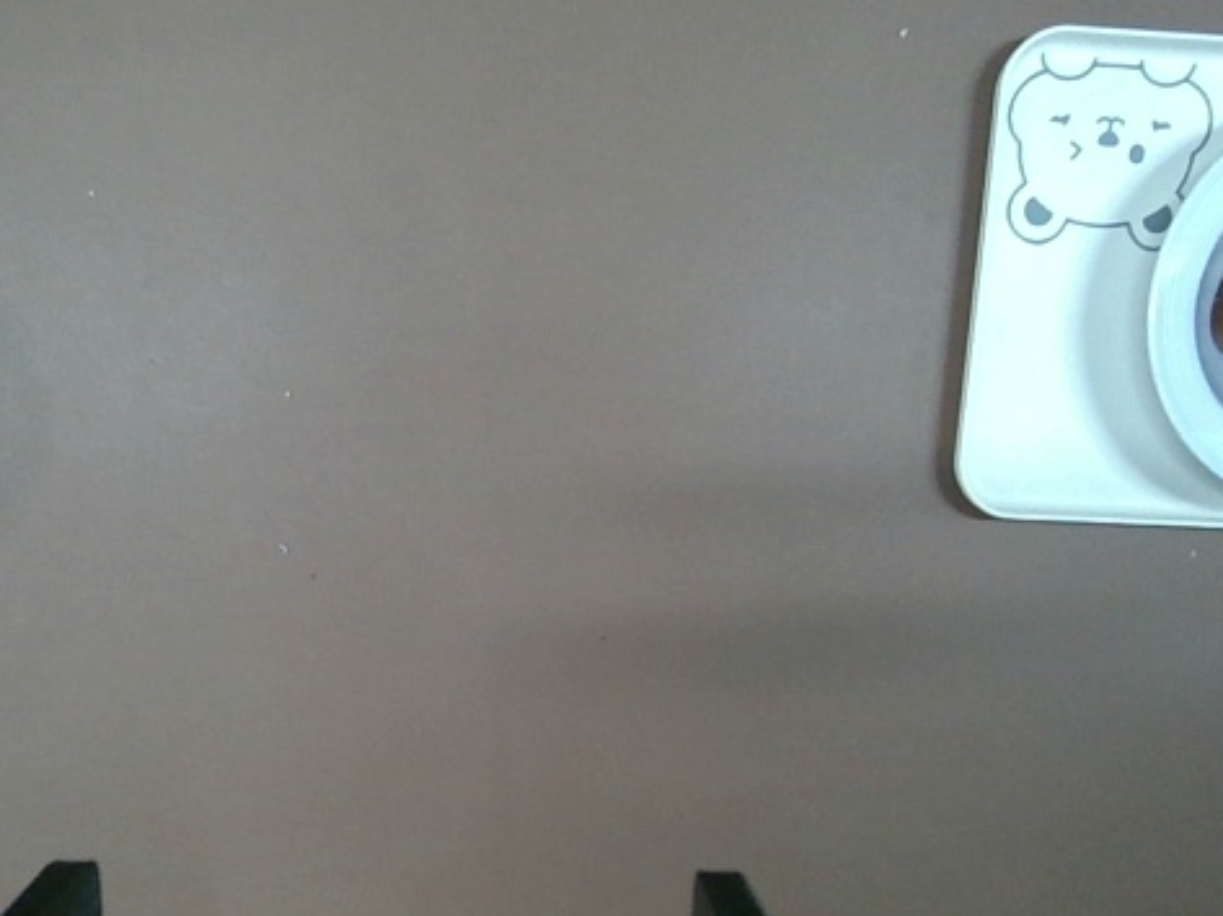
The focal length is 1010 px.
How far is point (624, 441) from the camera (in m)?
0.565
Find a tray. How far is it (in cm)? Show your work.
Position in the image: (1113, 120)
Opposite edges: (1117, 521), (1139, 32)
Span in pixels = sqrt((1139 - 1117)^2 + (521 - 32)^2) = 489 px
Actual span: about 26.9 cm
Distance from the camera = focal length * actual span / span in pixels = 1010 * 26.9 / 489 = 55.6 cm
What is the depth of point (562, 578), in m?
0.574
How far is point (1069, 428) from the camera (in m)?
0.571
